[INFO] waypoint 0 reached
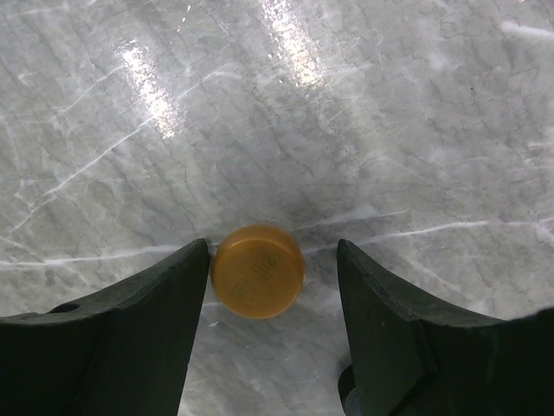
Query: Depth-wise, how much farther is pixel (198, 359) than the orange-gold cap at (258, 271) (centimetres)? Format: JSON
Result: {"value_cm": 2.7}
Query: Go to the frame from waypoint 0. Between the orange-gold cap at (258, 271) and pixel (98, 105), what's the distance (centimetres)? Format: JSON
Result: {"value_cm": 9.5}
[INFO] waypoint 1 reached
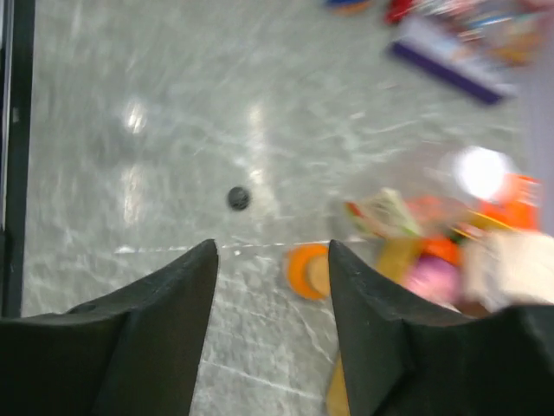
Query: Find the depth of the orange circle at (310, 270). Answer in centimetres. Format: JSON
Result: {"value_cm": 33.6}
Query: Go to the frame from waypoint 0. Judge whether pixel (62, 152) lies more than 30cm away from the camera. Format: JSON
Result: {"value": false}
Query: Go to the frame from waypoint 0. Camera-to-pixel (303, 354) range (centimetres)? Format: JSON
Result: {"value_cm": 16.6}
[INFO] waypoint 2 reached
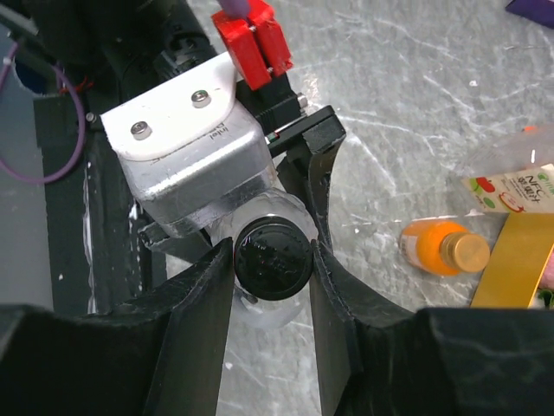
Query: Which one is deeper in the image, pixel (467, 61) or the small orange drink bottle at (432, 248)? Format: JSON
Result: {"value": "pixel (467, 61)"}
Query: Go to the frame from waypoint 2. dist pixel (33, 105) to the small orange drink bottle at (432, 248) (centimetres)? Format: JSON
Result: {"value_cm": 53.3}
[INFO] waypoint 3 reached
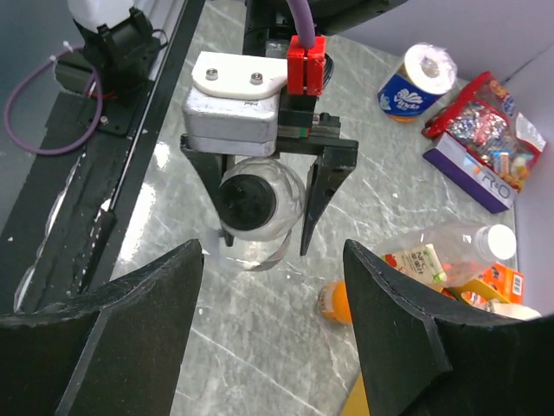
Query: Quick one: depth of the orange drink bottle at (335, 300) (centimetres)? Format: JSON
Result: {"value_cm": 48.1}
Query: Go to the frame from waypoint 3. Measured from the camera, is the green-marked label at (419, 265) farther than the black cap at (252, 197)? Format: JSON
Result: {"value": true}
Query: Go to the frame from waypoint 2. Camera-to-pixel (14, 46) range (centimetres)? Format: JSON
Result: {"value_cm": 44.3}
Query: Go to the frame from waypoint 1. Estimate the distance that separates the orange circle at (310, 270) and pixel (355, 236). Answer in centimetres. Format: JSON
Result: {"value_cm": 15.5}
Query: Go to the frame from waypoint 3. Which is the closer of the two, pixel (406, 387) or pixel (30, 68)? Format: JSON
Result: {"value": "pixel (406, 387)"}
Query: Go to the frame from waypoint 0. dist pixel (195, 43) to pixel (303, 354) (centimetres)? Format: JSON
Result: {"value_cm": 14.7}
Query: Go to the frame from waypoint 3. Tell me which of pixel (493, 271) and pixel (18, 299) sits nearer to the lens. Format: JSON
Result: {"value": "pixel (18, 299)"}
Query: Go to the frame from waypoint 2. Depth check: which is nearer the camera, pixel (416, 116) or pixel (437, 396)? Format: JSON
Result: {"value": "pixel (437, 396)"}
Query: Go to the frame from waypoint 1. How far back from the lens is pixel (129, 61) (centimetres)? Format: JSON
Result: {"value_cm": 45.4}
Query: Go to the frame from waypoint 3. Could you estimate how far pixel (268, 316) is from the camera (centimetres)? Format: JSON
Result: {"value_cm": 51.7}
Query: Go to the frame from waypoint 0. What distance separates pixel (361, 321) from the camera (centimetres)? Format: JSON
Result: {"value_cm": 9.8}
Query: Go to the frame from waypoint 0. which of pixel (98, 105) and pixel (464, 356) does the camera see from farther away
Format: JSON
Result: {"value": "pixel (98, 105)"}
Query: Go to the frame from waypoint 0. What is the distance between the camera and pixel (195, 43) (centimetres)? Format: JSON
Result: {"value_cm": 13.2}
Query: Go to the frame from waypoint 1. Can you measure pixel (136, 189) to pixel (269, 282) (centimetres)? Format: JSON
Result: {"value_cm": 20.8}
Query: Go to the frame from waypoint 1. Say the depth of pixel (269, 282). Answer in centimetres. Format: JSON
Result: {"value_cm": 44.6}
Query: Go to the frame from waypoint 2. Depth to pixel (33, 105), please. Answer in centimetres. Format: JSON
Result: {"value_cm": 44.8}
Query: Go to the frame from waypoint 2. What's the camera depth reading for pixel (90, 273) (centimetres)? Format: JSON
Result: {"value_cm": 44.3}
